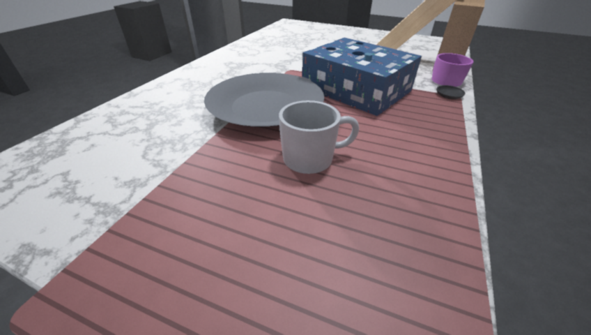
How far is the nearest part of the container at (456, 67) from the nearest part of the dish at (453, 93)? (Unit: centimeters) 2.0
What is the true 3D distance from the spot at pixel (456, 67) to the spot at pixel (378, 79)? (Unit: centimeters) 23.9
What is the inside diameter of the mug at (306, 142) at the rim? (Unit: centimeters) 7.3
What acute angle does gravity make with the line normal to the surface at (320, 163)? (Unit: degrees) 85
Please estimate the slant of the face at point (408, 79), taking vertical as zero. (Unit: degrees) 0
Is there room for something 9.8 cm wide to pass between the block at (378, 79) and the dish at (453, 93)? No
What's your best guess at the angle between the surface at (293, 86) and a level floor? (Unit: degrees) 27
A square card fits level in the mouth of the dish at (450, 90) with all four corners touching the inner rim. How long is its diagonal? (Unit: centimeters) 5.1
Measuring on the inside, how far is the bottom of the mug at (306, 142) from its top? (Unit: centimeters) 6.4
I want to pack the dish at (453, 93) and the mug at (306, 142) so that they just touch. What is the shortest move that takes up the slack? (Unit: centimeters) 28.6
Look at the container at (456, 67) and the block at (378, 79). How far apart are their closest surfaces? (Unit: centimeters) 8.0
